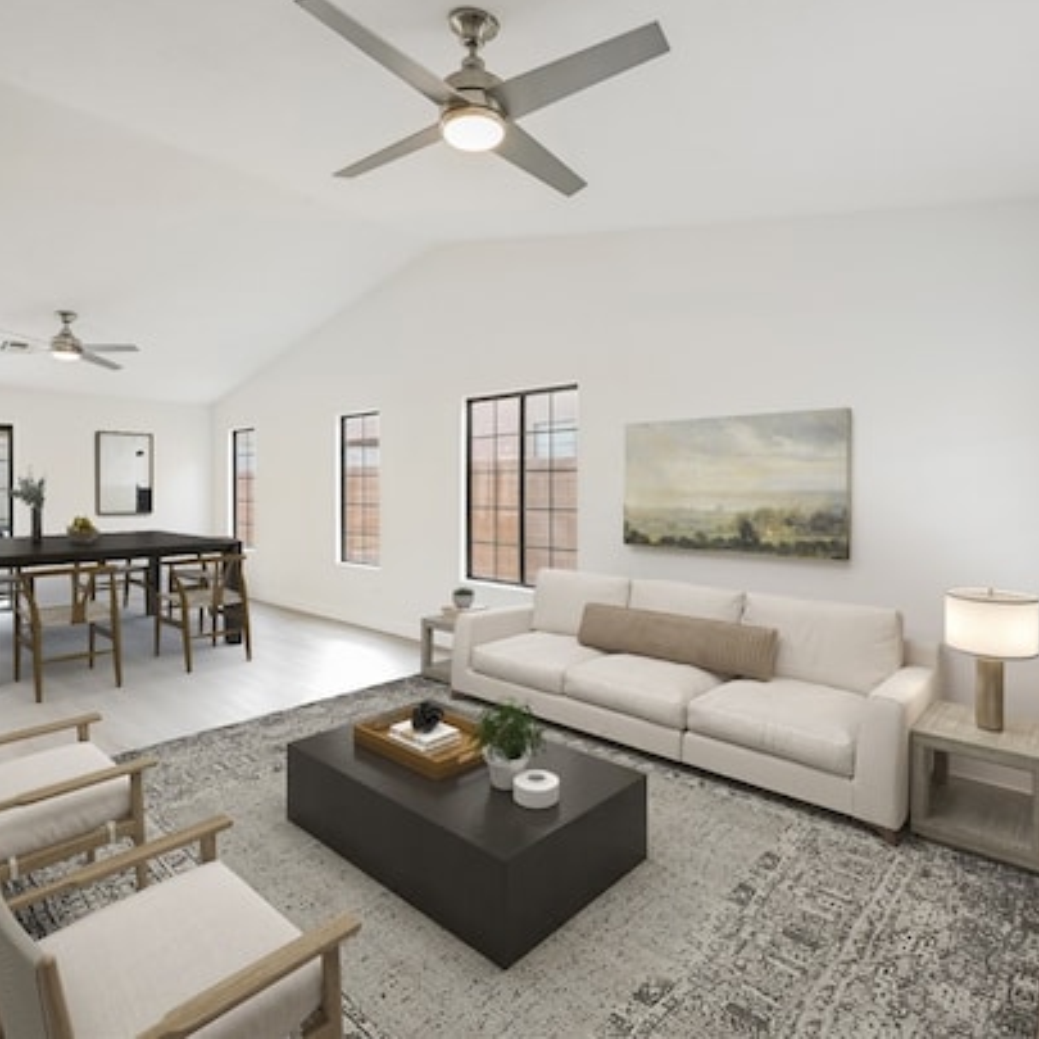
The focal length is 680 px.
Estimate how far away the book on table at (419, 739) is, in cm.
270.7
